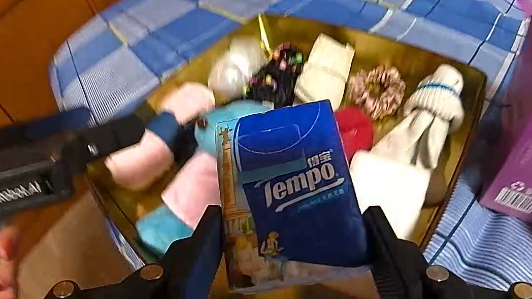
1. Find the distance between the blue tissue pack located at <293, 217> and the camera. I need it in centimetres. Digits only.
10.5
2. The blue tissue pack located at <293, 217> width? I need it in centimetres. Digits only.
4.8
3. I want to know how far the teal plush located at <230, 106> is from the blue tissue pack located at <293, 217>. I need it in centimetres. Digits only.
14.9
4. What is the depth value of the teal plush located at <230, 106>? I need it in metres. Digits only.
0.238
